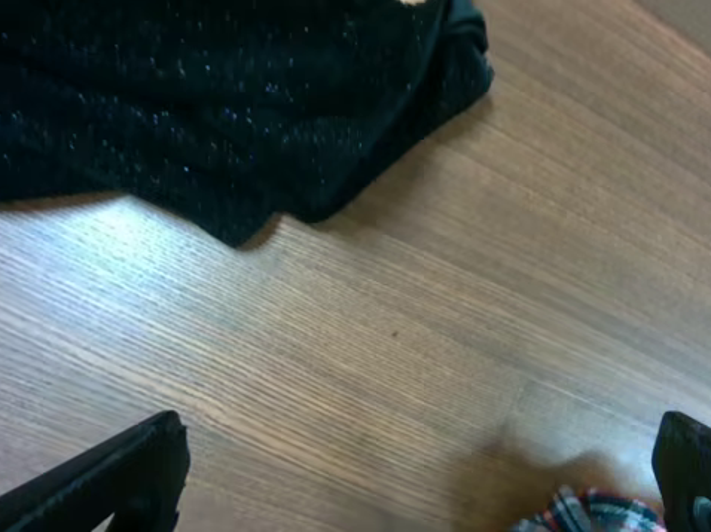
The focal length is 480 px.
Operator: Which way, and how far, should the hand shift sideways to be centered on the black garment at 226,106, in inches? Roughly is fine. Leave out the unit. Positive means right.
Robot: -3
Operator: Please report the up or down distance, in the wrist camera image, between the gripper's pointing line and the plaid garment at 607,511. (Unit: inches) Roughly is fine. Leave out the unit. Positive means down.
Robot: 7
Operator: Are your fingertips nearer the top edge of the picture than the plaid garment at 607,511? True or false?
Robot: True
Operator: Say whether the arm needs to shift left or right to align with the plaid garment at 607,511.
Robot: right
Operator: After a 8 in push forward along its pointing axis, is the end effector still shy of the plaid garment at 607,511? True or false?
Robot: False
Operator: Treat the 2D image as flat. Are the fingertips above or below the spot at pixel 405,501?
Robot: Above
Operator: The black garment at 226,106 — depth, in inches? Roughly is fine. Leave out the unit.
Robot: 8
